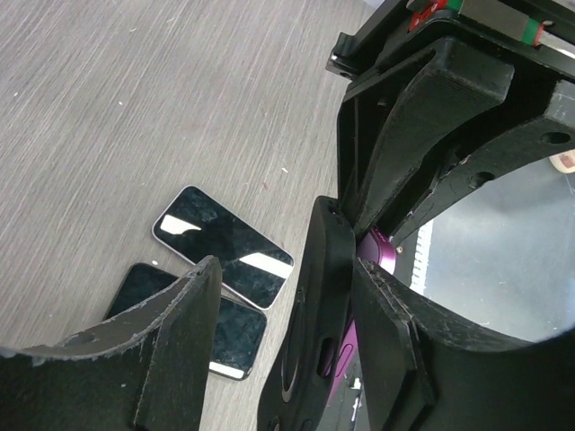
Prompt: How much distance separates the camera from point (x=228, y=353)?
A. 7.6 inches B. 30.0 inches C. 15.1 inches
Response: C.

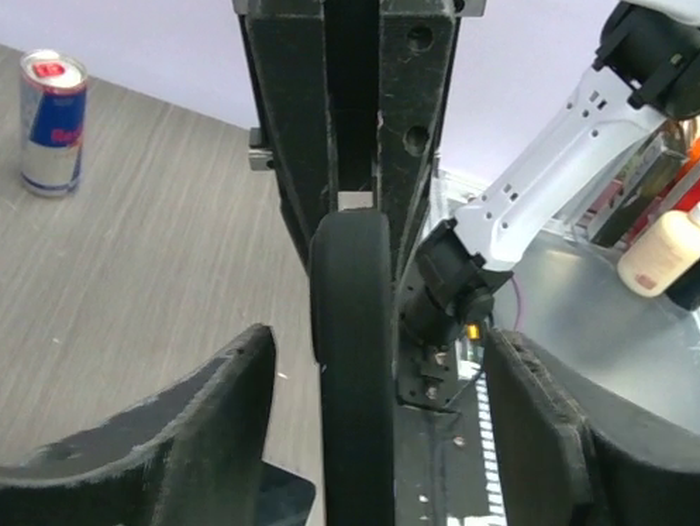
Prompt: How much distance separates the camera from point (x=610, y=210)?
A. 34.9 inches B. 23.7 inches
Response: A.

